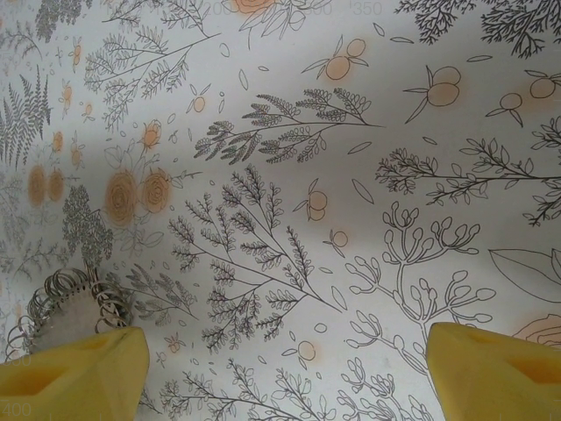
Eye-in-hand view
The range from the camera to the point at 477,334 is eight centimetres.
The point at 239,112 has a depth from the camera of nineteen centimetres.
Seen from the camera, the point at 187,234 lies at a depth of twenty-one centimetres.
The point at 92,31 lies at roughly twenty-eight centimetres from the camera.
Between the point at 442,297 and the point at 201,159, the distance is fourteen centimetres.
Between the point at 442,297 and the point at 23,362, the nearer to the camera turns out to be the point at 23,362.
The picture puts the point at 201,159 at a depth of twenty centimetres.
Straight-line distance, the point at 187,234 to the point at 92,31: twenty centimetres.
